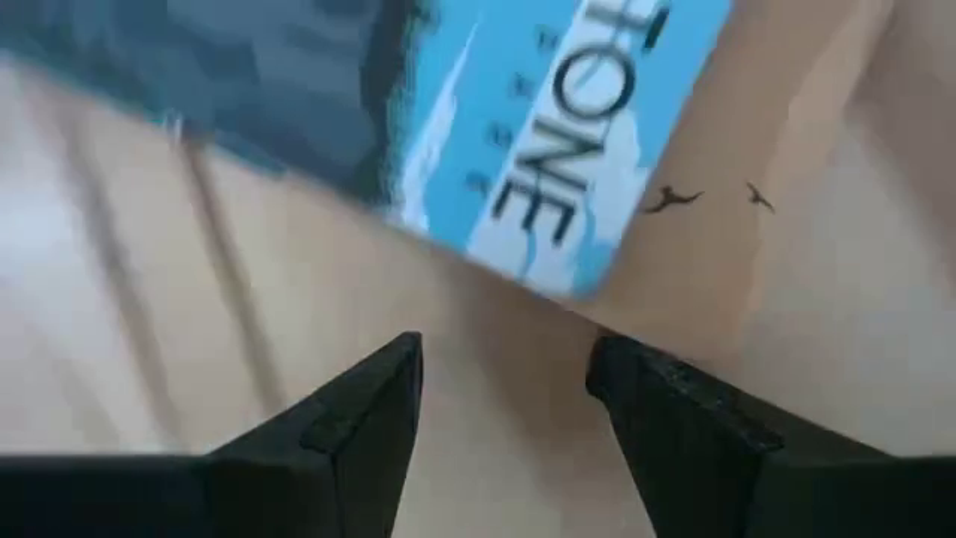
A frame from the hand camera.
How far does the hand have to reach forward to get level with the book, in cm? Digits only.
1.3

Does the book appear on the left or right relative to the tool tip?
left

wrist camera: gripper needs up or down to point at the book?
up

